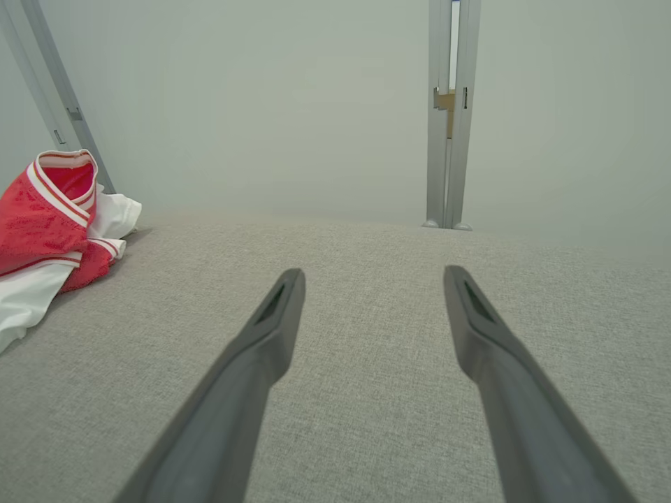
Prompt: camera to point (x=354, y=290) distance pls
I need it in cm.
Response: ~32.0 cm

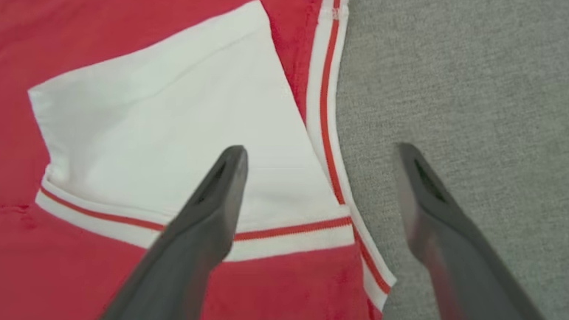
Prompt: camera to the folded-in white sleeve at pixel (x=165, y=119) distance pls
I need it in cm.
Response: ~19.4 cm

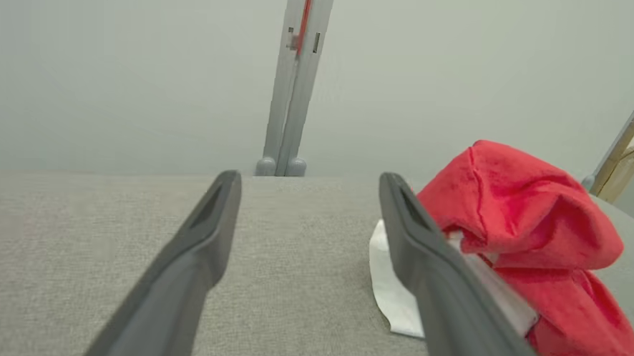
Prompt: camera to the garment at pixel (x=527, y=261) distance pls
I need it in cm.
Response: ~24.7 cm

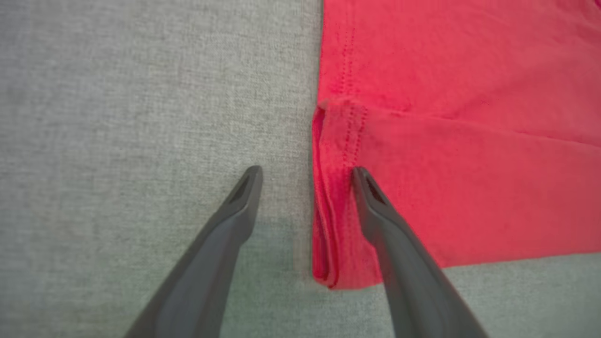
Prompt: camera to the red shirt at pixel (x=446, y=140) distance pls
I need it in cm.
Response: ~12.3 cm

